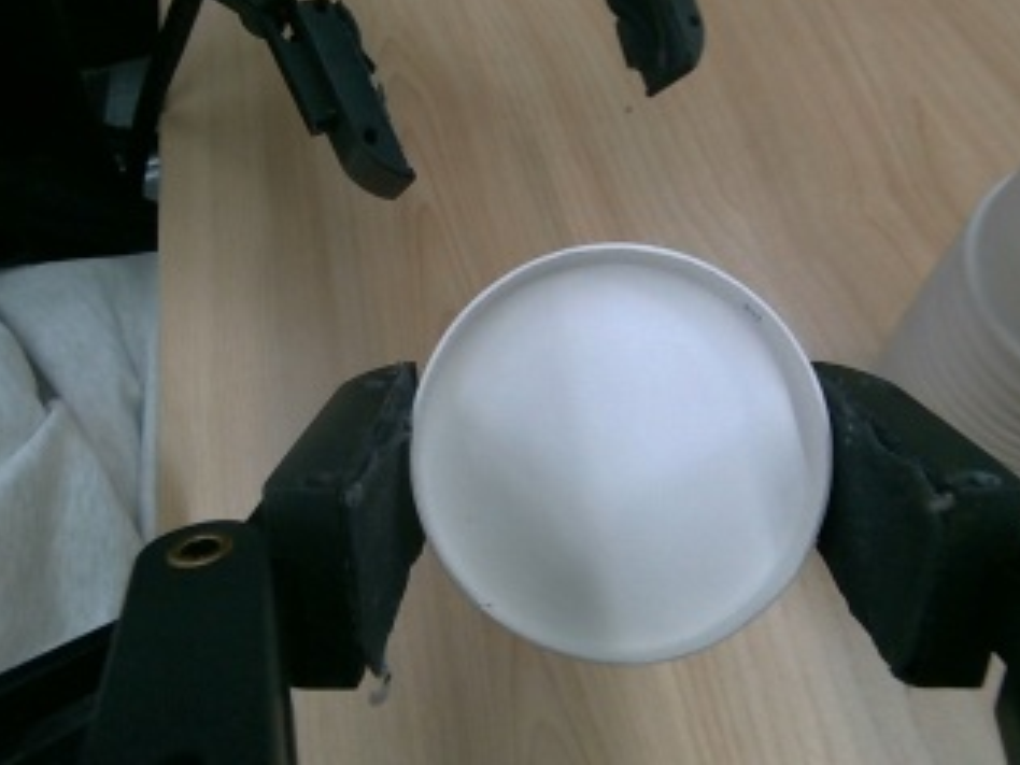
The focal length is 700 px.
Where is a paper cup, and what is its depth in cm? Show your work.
Location: (624, 430)
Edges: (621, 246), (621, 660)
Size in the image = 660 - 246 = 414 px
Real size: about 4.9 cm
Depth = focal length * real size / size in the image = 700 * 4.9 / 414 = 8.3 cm
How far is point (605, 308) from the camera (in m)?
0.088
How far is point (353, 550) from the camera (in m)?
0.070
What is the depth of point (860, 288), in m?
0.276
